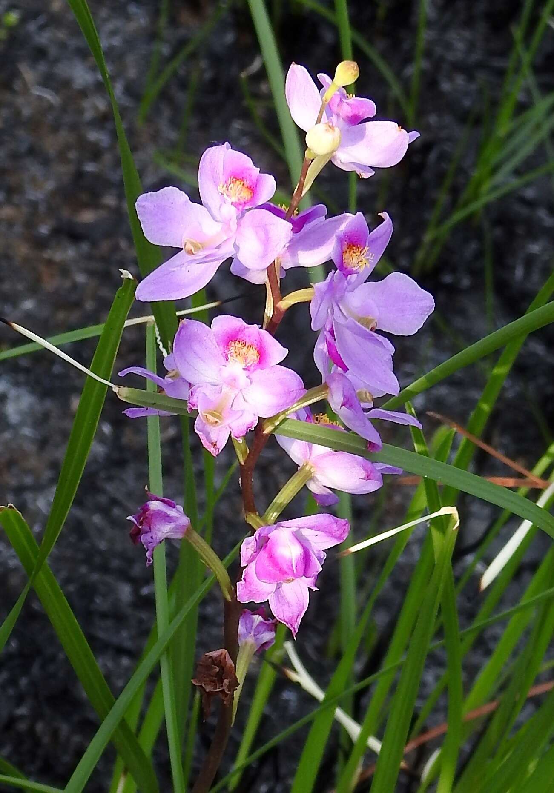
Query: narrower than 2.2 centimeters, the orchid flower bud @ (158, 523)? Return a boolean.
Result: True
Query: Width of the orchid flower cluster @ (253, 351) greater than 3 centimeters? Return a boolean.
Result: True
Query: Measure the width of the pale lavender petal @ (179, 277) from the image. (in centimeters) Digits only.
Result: 0.7
